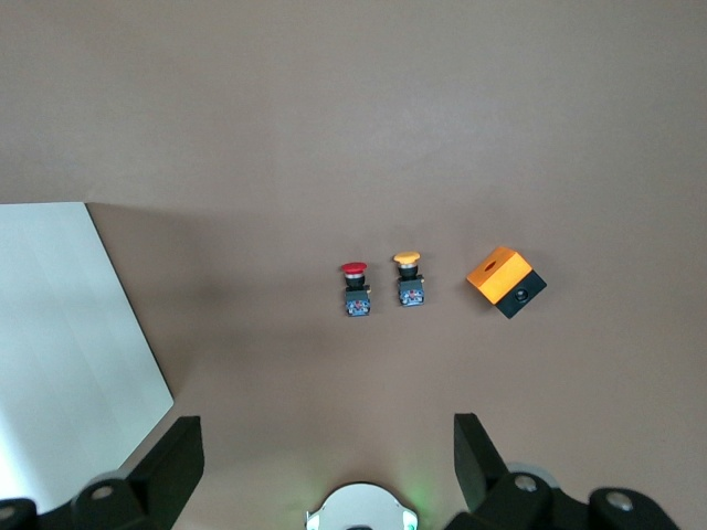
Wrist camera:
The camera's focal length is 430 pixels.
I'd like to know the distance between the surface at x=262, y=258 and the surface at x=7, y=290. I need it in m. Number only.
0.310

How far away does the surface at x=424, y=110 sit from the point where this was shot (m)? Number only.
0.614

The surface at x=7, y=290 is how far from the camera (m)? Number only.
0.461

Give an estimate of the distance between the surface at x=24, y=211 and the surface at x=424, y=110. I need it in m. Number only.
0.539

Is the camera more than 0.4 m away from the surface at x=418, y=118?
Yep

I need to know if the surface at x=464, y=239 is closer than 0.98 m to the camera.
Yep

